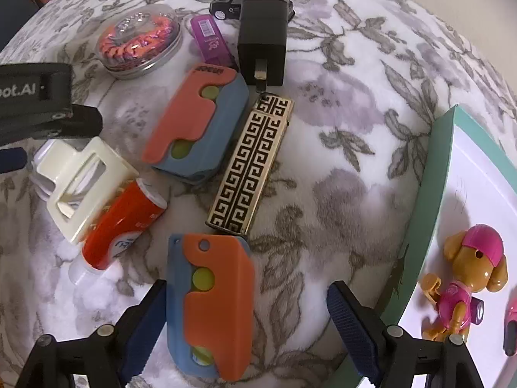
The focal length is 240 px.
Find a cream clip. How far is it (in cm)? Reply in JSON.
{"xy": [81, 182], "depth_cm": 10.3}
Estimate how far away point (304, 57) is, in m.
0.14
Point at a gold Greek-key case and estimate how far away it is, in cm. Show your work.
Position in the image: (250, 164)
Edge pixels: (231, 156), (269, 170)
Span in pixels = sqrt((269 - 231)^2 + (170 - 156)^2) = 40 px
Actual span: about 2.0 cm
Distance from the camera = focal length * actual span / span in pixels = 240 * 2.0 / 40 = 12.0 cm
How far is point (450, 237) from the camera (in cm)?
10.5
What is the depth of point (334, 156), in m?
0.13
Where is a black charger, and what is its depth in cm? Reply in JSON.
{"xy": [263, 42], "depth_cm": 9.9}
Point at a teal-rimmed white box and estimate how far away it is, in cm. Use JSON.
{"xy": [432, 193], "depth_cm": 10.0}
